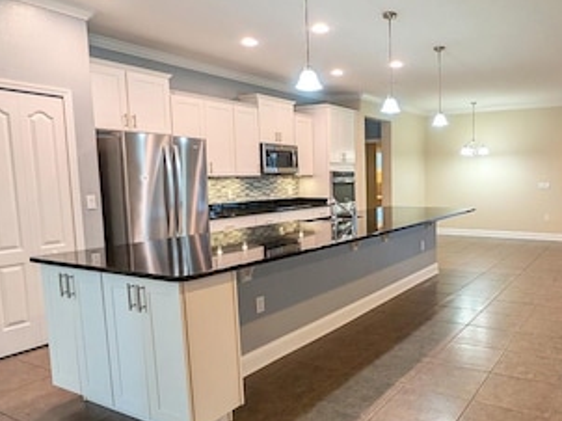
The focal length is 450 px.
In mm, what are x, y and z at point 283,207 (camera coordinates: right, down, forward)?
(142, -23, 6725)

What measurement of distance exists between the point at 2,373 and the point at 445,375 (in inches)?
118

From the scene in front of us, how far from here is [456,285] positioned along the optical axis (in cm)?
501

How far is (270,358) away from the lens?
331 cm

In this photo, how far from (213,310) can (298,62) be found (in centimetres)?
406

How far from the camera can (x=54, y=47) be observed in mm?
4078

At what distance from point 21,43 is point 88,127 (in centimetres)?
70

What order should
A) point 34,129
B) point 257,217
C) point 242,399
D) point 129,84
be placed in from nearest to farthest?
point 242,399 → point 34,129 → point 129,84 → point 257,217

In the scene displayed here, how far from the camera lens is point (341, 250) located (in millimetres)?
3927

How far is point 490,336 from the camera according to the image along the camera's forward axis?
132 inches

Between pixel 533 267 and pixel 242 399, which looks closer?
pixel 242 399

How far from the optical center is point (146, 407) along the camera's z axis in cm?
254

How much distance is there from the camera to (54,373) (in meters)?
3.07

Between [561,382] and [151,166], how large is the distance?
384 cm

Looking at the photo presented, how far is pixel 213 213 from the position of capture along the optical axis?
585cm

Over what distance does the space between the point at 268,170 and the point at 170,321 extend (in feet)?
13.7

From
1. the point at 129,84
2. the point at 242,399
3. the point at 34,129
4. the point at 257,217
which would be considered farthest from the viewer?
the point at 257,217

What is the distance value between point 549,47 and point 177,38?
3869 mm

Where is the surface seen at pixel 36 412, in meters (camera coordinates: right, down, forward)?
(-1.31, 1.16, 2.92)

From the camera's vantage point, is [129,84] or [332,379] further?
[129,84]

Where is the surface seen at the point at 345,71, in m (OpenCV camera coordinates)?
(0.93, -1.82, 6.06)

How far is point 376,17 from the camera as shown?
3.94 metres

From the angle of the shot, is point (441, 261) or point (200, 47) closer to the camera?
point (200, 47)
